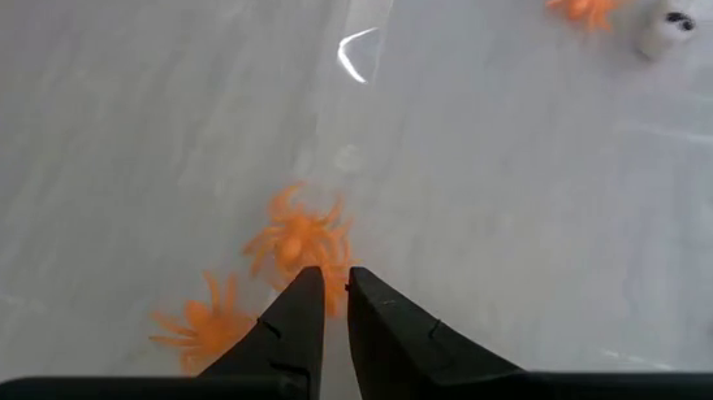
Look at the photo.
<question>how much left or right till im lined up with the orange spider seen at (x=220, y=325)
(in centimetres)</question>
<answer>left 3.3</answer>
